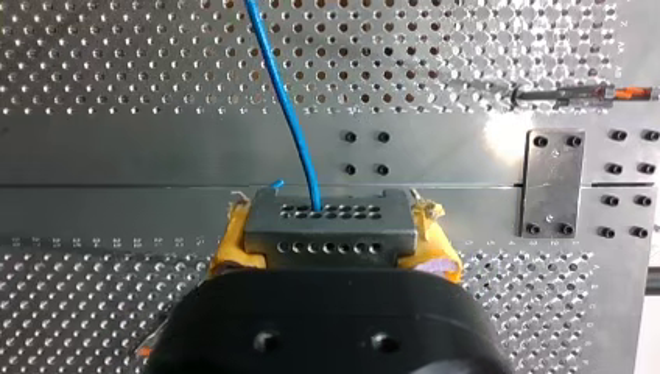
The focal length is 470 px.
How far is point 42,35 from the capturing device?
1.443ft

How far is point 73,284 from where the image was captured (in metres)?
0.494

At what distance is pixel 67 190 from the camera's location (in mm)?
472

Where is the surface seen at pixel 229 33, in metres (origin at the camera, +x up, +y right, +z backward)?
(0.153, -0.094, -0.434)

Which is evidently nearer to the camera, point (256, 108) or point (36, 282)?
point (256, 108)

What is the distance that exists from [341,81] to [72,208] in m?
0.298

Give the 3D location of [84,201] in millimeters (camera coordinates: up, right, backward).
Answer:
(-2, -248, -473)

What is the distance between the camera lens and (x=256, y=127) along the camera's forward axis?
45.3 centimetres

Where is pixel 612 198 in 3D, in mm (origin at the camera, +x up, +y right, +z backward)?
(1, 270, -454)

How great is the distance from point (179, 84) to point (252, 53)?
0.076m

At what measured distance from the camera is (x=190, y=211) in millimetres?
474

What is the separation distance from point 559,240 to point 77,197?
0.482 metres

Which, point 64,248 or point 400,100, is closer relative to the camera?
point 400,100

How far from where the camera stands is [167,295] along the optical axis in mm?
495

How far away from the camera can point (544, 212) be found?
1.499 ft

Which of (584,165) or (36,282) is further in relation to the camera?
(36,282)

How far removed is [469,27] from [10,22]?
1.401 ft

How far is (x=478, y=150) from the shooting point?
45.0cm

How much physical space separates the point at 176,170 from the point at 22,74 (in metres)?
0.170

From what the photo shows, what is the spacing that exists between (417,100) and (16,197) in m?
0.413

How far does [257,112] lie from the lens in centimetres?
44.9
